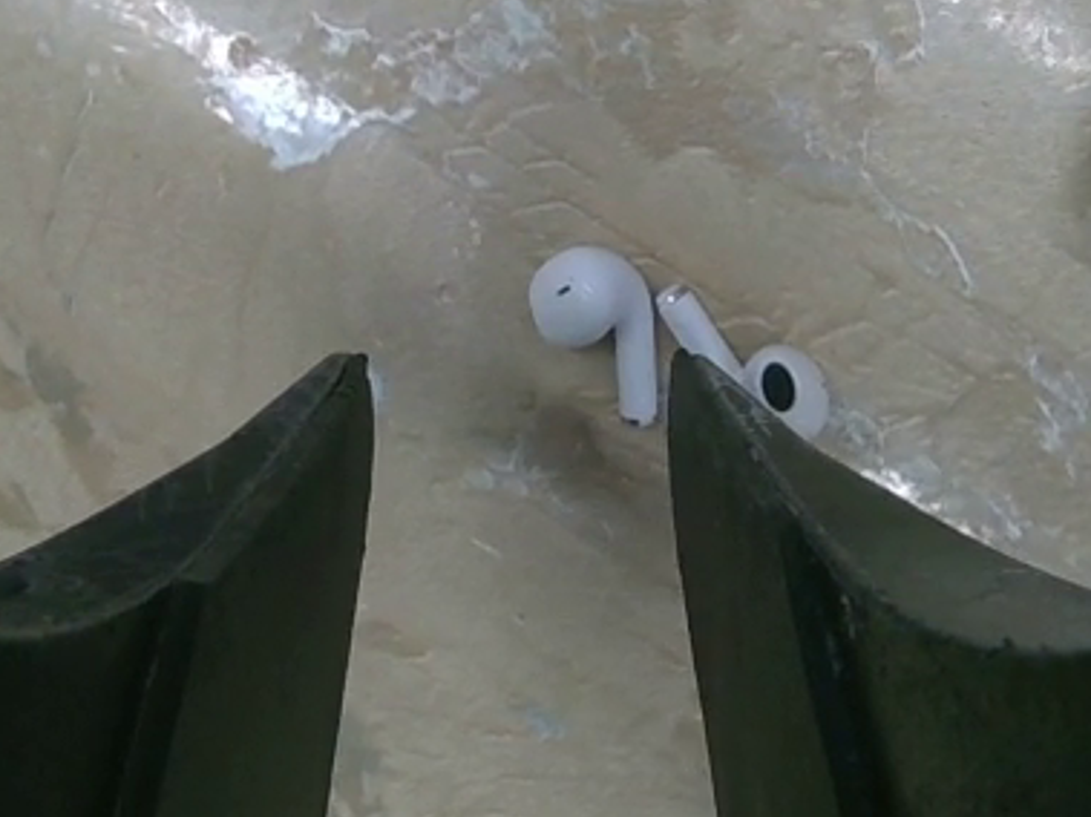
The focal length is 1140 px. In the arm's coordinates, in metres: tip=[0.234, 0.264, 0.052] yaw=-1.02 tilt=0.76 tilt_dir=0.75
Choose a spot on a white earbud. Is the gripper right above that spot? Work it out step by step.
White earbud: at (591, 294)
Spot straight below the gripper: (560, 322)
Offset right in the picture ≈ 0.005 m
Offset up in the picture ≈ 0.005 m
Picture right, in the arm's axes = (cos(yaw), sin(yaw)) = (cos(-1.02), sin(-1.02)) = (0.523, -0.852)
Picture up, in the arm's axes = (-sin(yaw), cos(yaw)) = (0.852, 0.523)
Move = offset right × picture right + offset up × picture up = 0.005 × (0.523, -0.852) + 0.005 × (0.852, 0.523) = (0.007, -0.002) m
Target = tip + move = (0.234, 0.264) + (0.007, -0.002) = (0.241, 0.262) m
Distance to move = √(0.007² + (-0.002)²) = 0.007 m
Lined up (within 0.02 m)? 0.007 < 0.02, so yes
